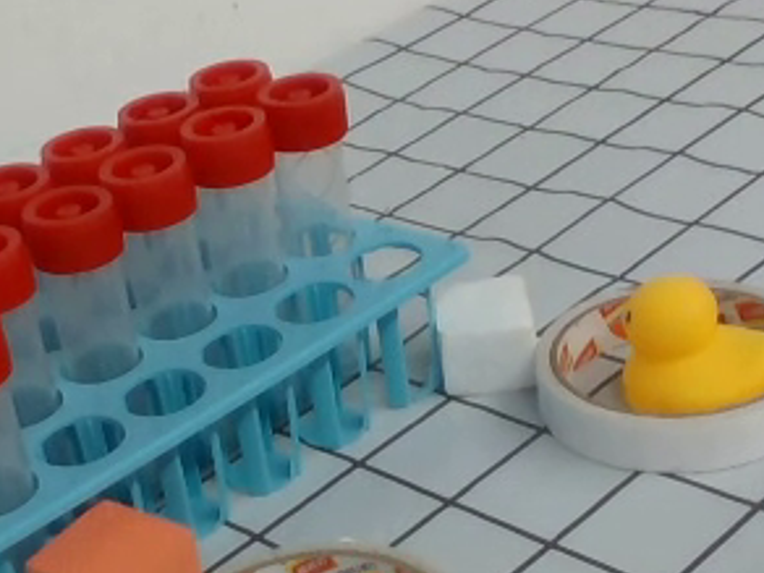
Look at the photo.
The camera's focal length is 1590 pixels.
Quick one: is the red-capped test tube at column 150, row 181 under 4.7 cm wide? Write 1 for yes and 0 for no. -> 1
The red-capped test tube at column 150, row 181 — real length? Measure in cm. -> 6.0
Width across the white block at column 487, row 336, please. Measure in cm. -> 3.1
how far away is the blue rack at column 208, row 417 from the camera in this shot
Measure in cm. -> 47.5
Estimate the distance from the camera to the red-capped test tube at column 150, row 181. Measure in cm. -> 47.7
